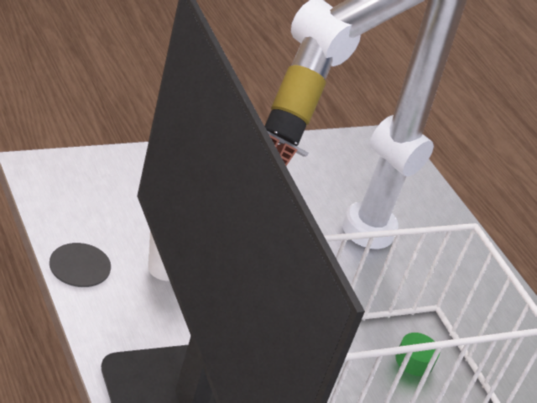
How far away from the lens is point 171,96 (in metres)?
1.44

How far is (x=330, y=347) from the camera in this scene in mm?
1050

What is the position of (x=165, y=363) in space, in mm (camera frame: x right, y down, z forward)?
(-146, 229, 1549)

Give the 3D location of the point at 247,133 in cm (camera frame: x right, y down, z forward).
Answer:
(-2.4, -7.6, 121.3)

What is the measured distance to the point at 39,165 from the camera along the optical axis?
6.003ft

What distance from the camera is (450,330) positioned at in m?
1.75

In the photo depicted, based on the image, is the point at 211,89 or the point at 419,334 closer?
the point at 211,89

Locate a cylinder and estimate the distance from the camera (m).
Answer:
(416, 358), 1.645 m

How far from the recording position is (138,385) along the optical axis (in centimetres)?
150.5

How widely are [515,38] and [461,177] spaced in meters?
1.12

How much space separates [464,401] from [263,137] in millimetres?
605

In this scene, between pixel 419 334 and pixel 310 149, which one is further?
pixel 310 149

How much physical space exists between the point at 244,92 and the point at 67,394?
1490 mm

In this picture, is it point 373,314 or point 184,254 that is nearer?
point 184,254

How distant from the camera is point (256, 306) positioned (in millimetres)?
1211

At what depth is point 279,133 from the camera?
1.56 meters

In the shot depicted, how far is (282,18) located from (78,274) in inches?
103.83

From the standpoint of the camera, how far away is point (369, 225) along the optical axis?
1859 mm
